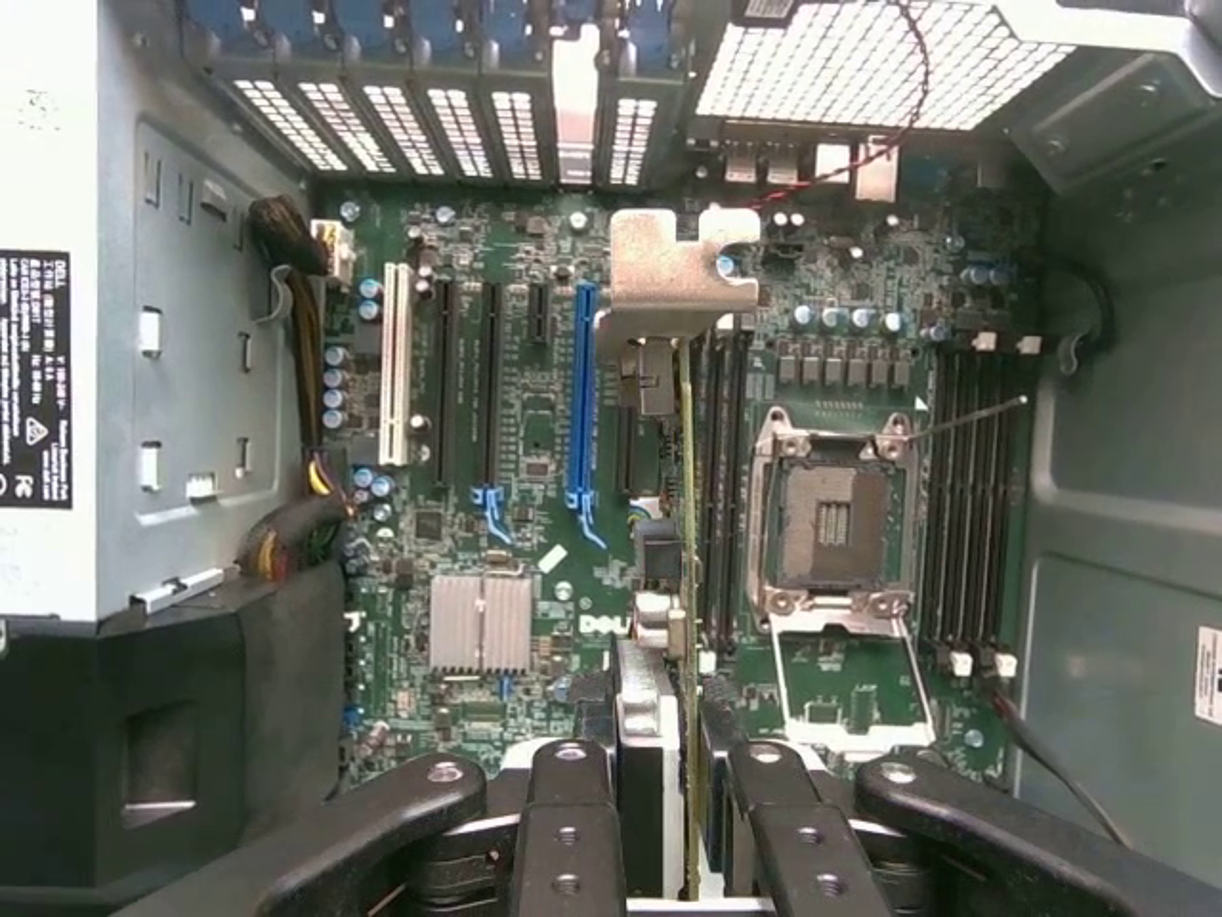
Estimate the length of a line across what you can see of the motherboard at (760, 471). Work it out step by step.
Real span ≈ 30.6 cm
Edges: (348, 471), (1022, 471)
Span in pixels = 1022 − 348 = 674 px
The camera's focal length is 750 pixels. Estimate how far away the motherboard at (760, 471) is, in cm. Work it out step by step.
Distance = focal length × real span / span in pixels = 750 × 30.6 / 674 = 34.1 cm
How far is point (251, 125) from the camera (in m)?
0.27
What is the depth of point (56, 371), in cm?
18.7
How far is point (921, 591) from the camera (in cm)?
34.5
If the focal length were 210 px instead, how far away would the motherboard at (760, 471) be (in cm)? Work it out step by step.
Distance = focal length × real span / span in pixels = 210 × 30.6 / 674 = 9.5 cm
